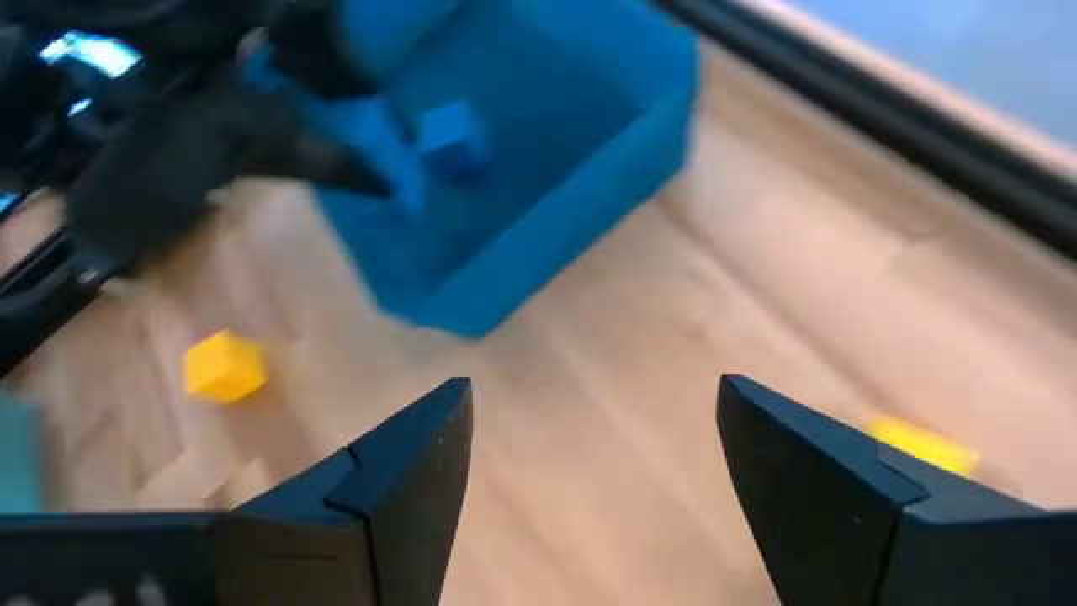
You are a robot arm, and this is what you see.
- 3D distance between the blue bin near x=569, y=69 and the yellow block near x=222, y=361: 27.4 centimetres
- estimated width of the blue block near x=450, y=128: 3.8 centimetres
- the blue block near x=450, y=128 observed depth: 31.9 centimetres
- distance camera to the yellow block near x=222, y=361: 31.8 centimetres
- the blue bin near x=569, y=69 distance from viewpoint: 34.5 centimetres
